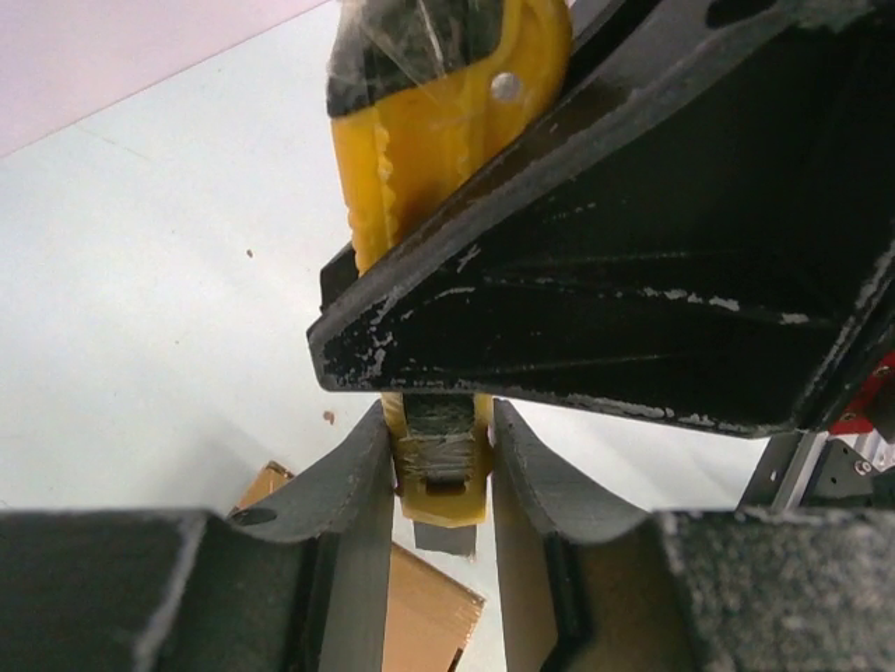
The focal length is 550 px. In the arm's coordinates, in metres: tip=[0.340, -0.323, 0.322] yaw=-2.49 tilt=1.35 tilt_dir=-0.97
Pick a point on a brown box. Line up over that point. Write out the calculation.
Brown box: pixel (434, 615)
Where the gripper would land: (445, 405)
Gap right in the picture ≈ 0.050 m, ignoring height (the point only appears left of the landing spot because of the viewpoint)
Gap up in the picture ≈ -0.053 m
Picture right, in the arm's axes = (cos(yaw), sin(yaw)) = (cos(-2.49), sin(-2.49)) = (-0.795, -0.606)
Picture up, in the arm's axes = (-sin(yaw), cos(yaw)) = (0.606, -0.795)
Move = gap right × picture right + gap up × picture up = 0.050 × (-0.795, -0.606) + (-0.053) × (0.606, -0.795) = (-0.072, 0.012) m
Goal = tip + move = (0.340, -0.323) + (-0.072, 0.012) = (0.268, -0.311) m
Distance to move = √((-0.072)² + 0.012²) = 0.073 m
Already lined up (within 0.02 m)? 0.073 ≥ 0.02, so no
